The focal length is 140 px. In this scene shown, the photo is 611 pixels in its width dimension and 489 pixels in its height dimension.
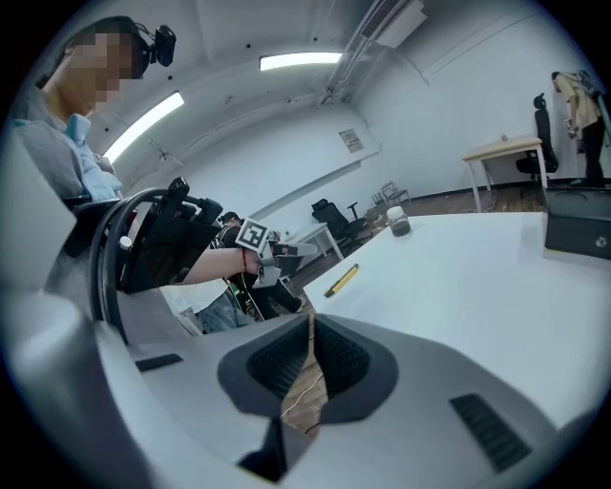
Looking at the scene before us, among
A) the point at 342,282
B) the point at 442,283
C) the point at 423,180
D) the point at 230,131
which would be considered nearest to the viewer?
the point at 442,283

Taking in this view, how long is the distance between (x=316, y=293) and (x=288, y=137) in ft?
9.746

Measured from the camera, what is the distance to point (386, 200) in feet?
9.298

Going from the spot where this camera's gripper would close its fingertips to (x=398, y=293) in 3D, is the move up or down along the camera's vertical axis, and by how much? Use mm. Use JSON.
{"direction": "down", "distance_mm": 61}

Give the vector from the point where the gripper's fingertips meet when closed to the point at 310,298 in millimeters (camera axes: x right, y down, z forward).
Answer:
(7, 128, 359)

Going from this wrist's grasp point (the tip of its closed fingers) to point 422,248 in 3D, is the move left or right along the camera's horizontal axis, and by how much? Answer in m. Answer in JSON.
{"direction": "right", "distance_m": 0.343}

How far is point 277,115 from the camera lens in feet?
7.443

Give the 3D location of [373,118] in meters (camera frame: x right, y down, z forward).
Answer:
(1.422, -2.826, 2.503)

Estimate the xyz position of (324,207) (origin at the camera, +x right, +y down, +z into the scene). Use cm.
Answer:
(24.3, -65.4, 254.2)

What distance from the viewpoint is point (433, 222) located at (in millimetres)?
446

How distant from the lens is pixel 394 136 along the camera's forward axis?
7.845 ft

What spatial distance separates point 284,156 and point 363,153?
176.2cm

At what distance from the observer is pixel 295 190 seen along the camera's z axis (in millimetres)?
2562

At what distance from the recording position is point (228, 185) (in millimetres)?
2230

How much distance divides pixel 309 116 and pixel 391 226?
3237 mm

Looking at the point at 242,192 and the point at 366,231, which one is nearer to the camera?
the point at 242,192

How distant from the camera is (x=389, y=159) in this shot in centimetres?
285.3

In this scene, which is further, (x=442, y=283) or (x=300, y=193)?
(x=300, y=193)

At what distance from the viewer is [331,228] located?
2.464m

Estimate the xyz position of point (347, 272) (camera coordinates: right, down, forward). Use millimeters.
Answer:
(123, 94, 464)

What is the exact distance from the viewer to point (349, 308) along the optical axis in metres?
0.335

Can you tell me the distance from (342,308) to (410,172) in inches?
139.22

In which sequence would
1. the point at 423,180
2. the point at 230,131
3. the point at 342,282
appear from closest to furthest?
the point at 342,282, the point at 230,131, the point at 423,180

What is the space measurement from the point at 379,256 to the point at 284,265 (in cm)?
32.9

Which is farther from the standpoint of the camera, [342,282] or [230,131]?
[230,131]

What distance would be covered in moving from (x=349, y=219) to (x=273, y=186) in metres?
1.623

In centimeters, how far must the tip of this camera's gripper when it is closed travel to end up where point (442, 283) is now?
31.6
